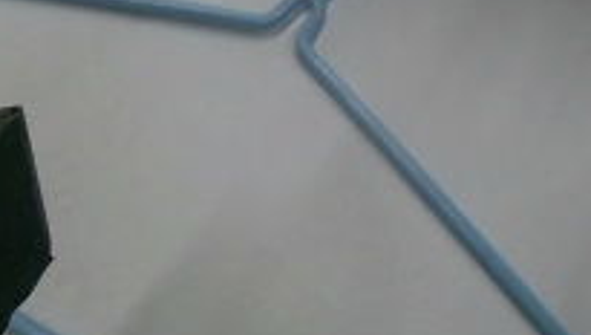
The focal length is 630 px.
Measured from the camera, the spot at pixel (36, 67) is 16.4 cm away.
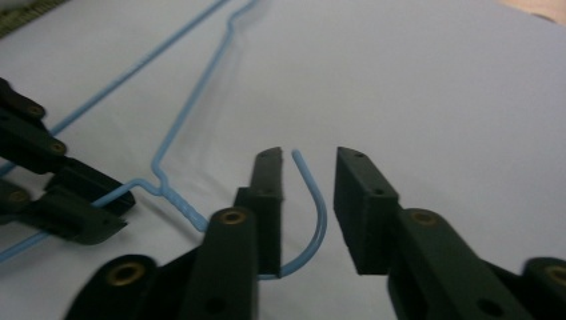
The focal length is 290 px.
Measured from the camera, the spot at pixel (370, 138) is 19.4 cm away.
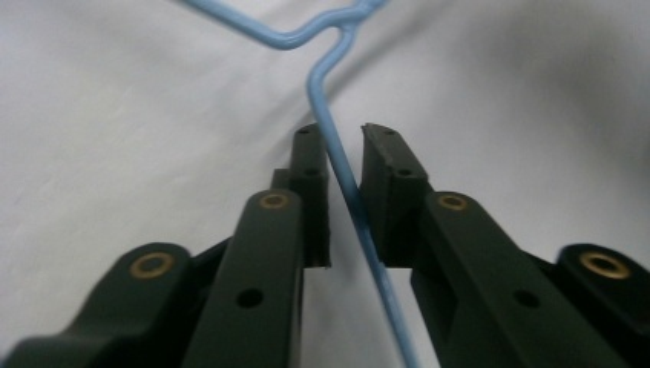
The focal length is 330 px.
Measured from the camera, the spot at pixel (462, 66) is 14.5 cm away.
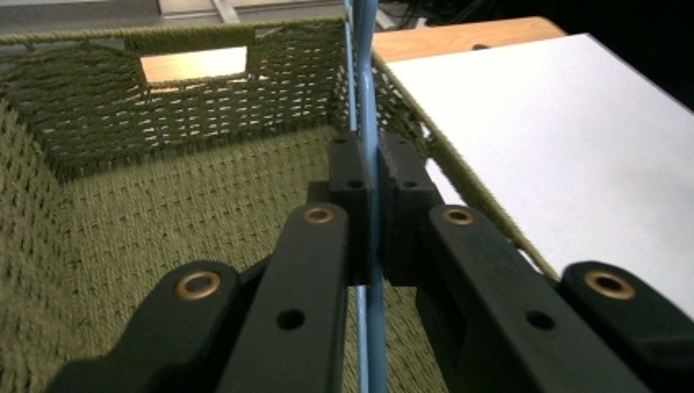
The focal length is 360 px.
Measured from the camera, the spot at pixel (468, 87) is 49.2 cm away.
